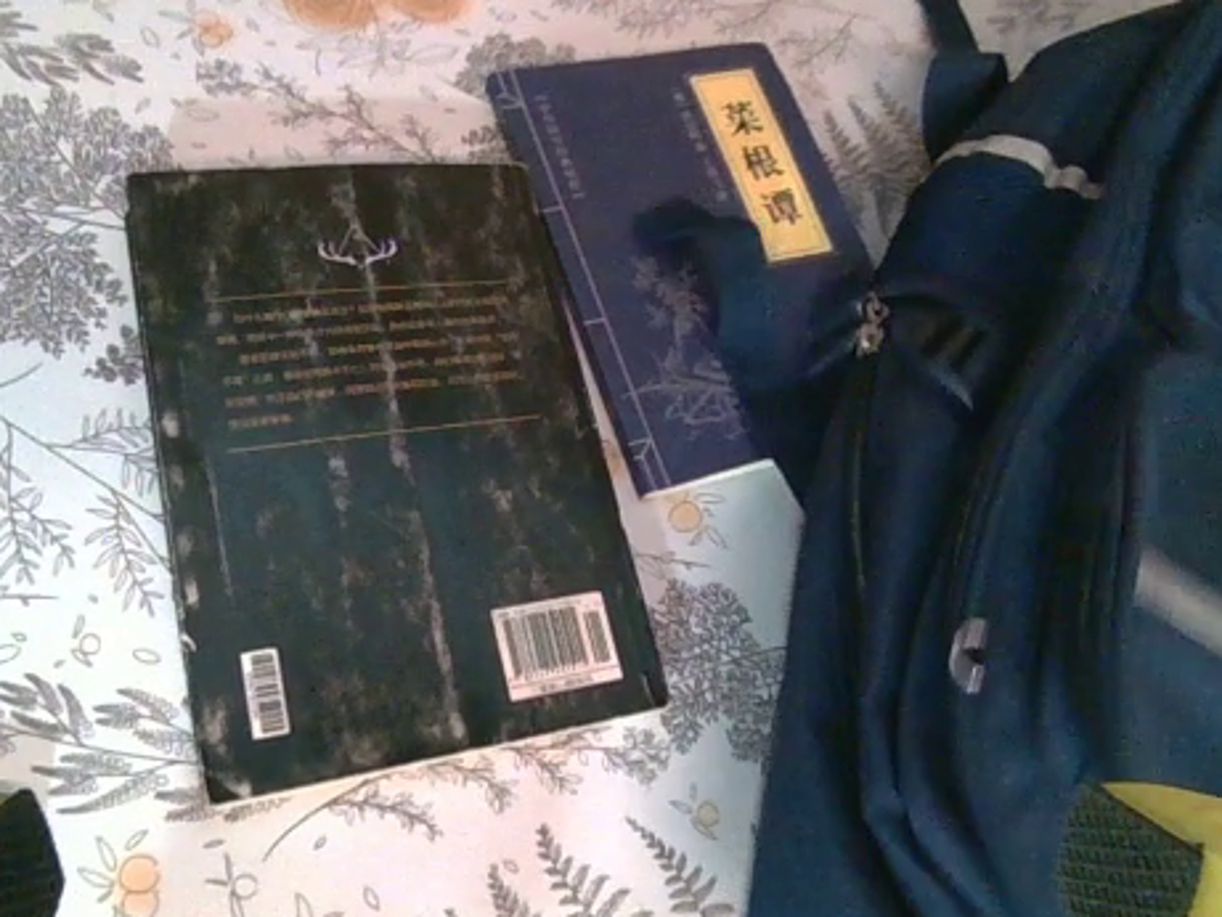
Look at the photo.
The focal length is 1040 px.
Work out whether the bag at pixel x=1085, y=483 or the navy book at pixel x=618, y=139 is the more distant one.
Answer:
The more distant is the navy book.
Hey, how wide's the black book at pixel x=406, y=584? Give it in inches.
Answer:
About 5.6 inches, judging by the image.
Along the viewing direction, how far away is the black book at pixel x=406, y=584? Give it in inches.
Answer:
I'd estimate 12.7 inches.
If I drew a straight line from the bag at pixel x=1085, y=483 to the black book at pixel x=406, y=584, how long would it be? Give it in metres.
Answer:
I get 0.196 metres.
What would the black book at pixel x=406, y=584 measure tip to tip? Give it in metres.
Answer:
Around 0.205 metres long.
